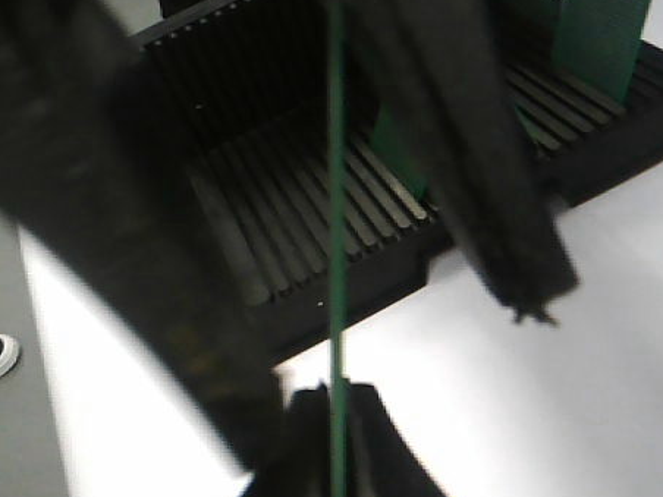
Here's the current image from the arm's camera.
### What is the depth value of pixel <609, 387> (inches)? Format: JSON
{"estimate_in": 12.3}

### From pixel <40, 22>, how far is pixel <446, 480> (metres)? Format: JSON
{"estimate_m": 0.274}

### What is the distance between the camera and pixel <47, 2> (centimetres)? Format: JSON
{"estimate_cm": 7.0}

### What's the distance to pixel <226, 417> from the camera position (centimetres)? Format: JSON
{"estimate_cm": 9.0}

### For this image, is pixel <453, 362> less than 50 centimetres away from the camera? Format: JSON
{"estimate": true}

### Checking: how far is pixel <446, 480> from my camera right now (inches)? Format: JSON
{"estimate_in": 12.0}

